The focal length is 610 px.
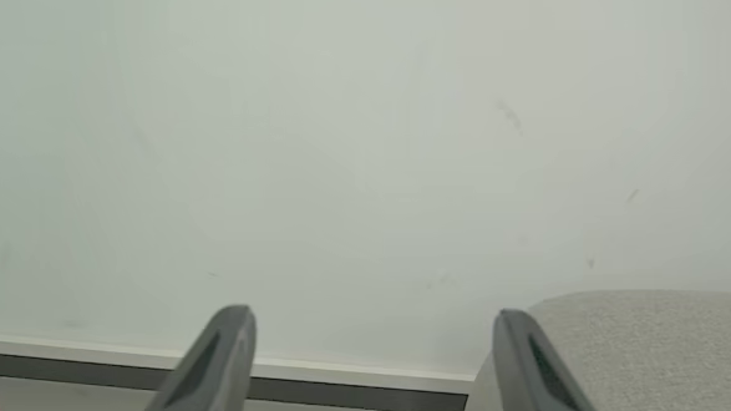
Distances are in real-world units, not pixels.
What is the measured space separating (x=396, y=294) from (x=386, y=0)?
1.133ft

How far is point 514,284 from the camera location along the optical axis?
30.01 inches

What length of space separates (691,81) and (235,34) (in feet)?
1.621

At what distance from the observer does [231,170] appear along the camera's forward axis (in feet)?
2.438

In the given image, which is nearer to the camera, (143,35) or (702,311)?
(702,311)

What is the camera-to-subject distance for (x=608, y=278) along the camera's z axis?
74.9 centimetres

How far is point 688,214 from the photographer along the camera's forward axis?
2.342 ft

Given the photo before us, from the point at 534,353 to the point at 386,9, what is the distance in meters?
0.619

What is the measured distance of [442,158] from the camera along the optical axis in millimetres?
718

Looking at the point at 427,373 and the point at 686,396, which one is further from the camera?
the point at 427,373

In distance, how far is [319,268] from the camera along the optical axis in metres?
0.777

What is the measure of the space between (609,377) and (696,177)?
41.2 cm

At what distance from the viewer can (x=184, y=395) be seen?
0.087 m

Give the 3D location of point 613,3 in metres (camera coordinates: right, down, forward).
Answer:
(0.254, -0.207, 0.649)

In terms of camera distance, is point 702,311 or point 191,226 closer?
point 702,311

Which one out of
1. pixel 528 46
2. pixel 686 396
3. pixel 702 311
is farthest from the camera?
pixel 528 46

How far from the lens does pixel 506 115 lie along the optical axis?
0.695 metres

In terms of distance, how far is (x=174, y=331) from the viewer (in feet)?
2.707

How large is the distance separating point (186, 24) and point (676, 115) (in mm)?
545

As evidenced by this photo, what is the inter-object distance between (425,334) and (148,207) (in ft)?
1.265

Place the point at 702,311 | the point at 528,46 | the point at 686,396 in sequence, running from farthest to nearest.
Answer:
the point at 528,46 → the point at 702,311 → the point at 686,396

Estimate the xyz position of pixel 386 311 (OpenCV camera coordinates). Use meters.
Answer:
(0.026, 0.139, 0.791)

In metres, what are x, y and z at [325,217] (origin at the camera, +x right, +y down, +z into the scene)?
(-0.050, 0.015, 0.753)
